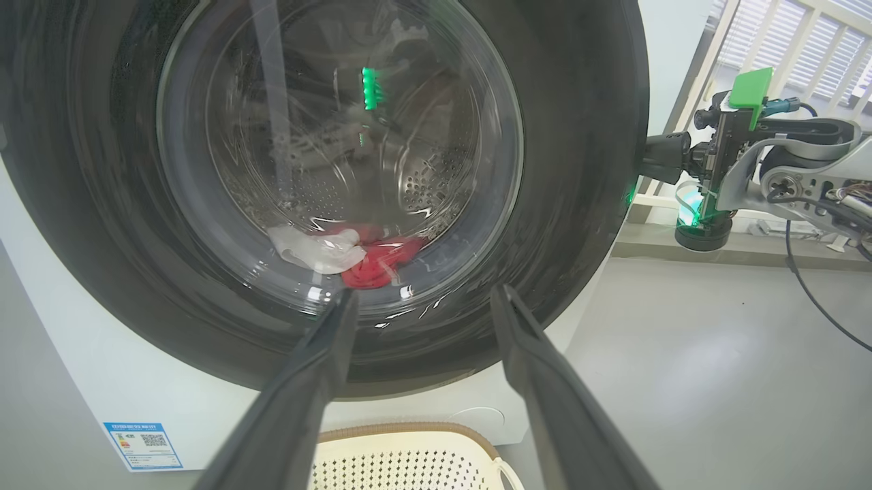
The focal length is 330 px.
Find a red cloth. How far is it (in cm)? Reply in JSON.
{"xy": [389, 254], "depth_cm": 40.8}
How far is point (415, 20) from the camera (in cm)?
26.3
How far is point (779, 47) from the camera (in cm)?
118.4
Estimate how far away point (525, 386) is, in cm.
7.5
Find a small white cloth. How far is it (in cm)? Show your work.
Pixel: (328, 254)
Edge pixels: (275, 248), (365, 253)
Apparent size = √((365 - 275)² + (253 - 248)²) = 90 px
Physical size ≈ 10.3 cm
Depth = focal length · physical size / apparent size = 330 · 10.3 / 90 = 37.8 cm
